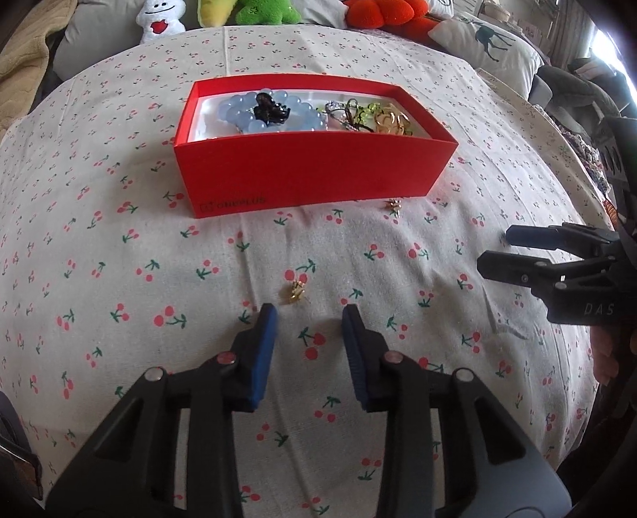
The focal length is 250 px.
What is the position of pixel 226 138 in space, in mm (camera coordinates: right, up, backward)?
(-38, 53, -102)

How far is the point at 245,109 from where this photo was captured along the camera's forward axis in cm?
13.8

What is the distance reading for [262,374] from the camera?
7.9cm

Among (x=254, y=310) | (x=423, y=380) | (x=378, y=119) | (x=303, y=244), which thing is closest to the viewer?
(x=423, y=380)

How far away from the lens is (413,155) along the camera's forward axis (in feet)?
0.45

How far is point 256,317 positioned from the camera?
4.61 inches

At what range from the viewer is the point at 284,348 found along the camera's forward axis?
11.1 cm

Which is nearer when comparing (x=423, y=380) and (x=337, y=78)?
(x=423, y=380)

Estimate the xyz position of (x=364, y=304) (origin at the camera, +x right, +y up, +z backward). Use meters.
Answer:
(0.031, -0.029, -0.129)

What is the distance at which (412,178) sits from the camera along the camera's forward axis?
15.8cm

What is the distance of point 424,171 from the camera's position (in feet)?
0.50

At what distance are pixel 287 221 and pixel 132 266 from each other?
0.10 m

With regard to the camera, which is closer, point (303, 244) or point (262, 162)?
point (262, 162)

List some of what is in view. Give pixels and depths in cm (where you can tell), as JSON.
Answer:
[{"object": "deer-print pillow", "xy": [489, 43]}, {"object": "small gold earring", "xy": [296, 290], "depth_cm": 12.8}, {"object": "red box", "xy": [311, 175], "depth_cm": 13.7}, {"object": "blue bead bracelet", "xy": [257, 125]}]

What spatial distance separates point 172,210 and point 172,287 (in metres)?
0.05

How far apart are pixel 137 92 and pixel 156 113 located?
0.327 ft

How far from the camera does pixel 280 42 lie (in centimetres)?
28.3

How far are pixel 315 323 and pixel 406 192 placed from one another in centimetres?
11.9
